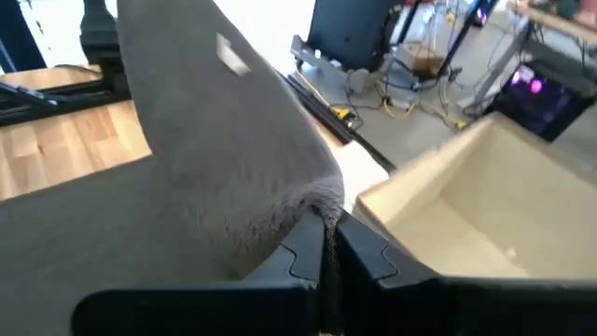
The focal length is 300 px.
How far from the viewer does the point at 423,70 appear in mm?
2530

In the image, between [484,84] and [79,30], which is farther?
[484,84]

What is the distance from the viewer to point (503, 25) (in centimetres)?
321.3

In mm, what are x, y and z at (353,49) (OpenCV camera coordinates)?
(399, -870, 2215)

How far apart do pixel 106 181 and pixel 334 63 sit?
7.001 ft

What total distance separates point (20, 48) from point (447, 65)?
106.78 inches

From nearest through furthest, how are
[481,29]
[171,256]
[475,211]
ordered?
[171,256]
[475,211]
[481,29]

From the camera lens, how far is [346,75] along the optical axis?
2299 millimetres

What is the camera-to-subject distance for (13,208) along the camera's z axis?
0.463 metres

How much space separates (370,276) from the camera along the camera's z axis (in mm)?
61

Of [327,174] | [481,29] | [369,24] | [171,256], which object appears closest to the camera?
[327,174]

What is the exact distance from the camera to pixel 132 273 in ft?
1.389

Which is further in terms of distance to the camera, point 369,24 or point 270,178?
point 369,24

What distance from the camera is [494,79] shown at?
7.986ft

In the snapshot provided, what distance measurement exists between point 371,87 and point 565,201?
2.085 meters

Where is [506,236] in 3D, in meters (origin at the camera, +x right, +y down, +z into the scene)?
(0.347, 0.114, 0.502)

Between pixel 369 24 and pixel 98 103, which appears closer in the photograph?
pixel 98 103

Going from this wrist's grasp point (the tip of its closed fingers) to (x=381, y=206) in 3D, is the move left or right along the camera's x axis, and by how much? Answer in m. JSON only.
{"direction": "right", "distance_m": 0.098}

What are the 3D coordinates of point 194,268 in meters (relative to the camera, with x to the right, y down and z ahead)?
(-0.151, 0.145, 0.436)

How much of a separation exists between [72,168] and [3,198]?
0.099 meters

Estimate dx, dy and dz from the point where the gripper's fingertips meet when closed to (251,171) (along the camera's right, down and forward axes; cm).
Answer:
(-3.1, -1.7, 2.3)

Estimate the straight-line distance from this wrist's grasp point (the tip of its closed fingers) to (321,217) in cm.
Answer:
1.7

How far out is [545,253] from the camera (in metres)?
0.460

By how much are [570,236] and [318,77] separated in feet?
7.350

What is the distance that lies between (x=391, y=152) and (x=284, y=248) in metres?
2.020

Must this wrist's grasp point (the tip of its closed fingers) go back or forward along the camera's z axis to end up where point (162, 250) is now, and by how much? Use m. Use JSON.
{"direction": "forward", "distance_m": 0.343}

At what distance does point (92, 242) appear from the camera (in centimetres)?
44.6
